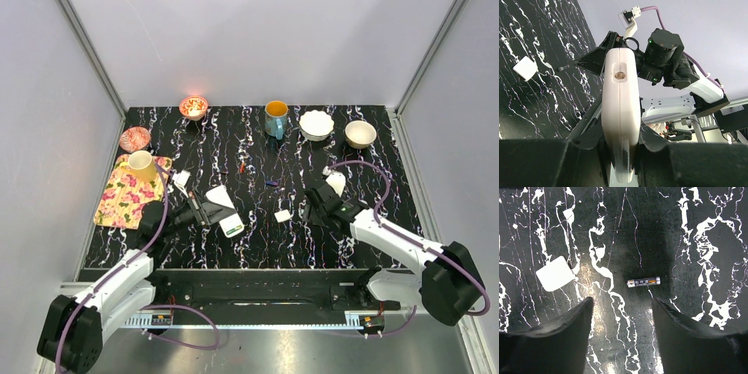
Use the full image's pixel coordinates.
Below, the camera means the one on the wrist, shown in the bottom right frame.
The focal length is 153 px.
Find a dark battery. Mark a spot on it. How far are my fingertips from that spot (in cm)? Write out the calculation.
Where the fingertips would meet: at (623, 302), depth ≈ 14.9 cm
Dark battery: at (644, 281), depth ≈ 20.2 cm
Forward = object depth − fingertip depth = 20.2 − 14.9 = 5.3 cm
Right of the fingertips ≈ 2.7 cm
Down from the fingertips ≈ -2.0 cm
Total distance = √(forward² + right² + down²) = √(5.3² + 2.7² + (-2.0)²) = 6.3 cm
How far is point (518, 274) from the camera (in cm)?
22.4
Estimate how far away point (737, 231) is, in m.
0.183
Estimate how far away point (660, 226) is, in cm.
19.1
